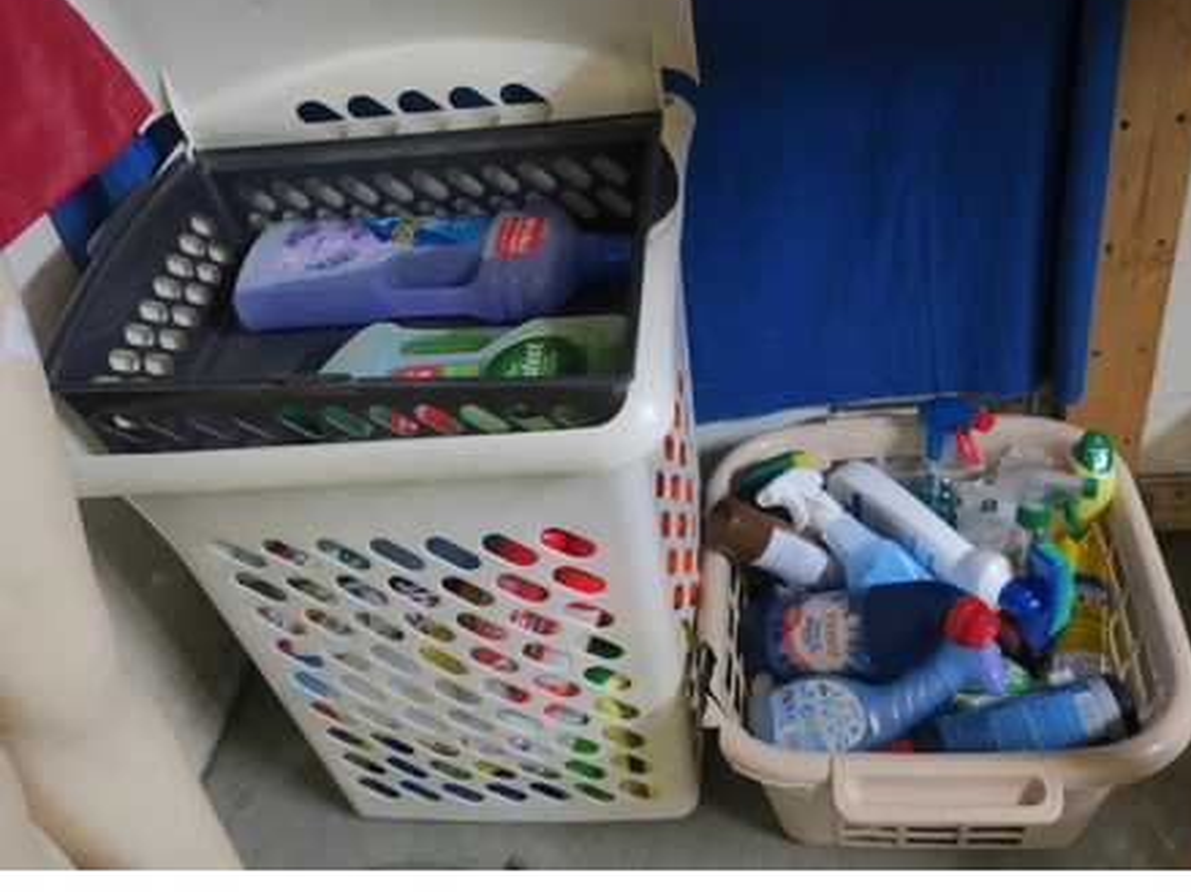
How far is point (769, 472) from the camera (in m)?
1.099
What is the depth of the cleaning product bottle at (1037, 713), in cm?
91.0
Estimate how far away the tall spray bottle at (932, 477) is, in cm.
108.4
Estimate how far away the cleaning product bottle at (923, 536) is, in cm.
104.2
